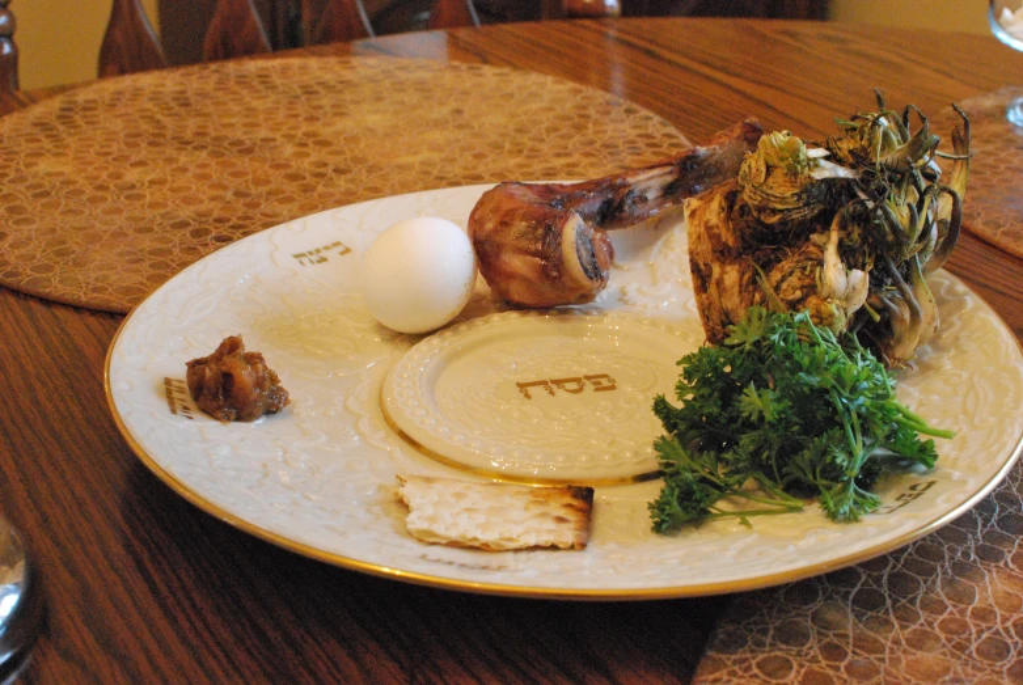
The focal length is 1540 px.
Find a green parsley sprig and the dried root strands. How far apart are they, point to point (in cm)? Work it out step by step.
Green parsley sprig: pixel (781, 425), depth ≈ 46.7 cm
Dried root strands: pixel (836, 231), depth ≈ 50.1 cm
Difference across the image ≈ 6.6 cm
Depth difference = 50.1 - 46.7 = 3.4 cm
Straight-line distance = √(difference across the image² + depth difference²) = √(6.6² + 3.4²) = 7.4 cm
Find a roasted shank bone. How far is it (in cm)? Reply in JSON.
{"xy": [579, 219], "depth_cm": 59.4}
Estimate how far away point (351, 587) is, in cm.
45.2
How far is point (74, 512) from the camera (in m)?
0.482
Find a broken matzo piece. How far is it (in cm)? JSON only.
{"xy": [497, 512], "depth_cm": 46.1}
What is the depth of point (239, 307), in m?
0.591
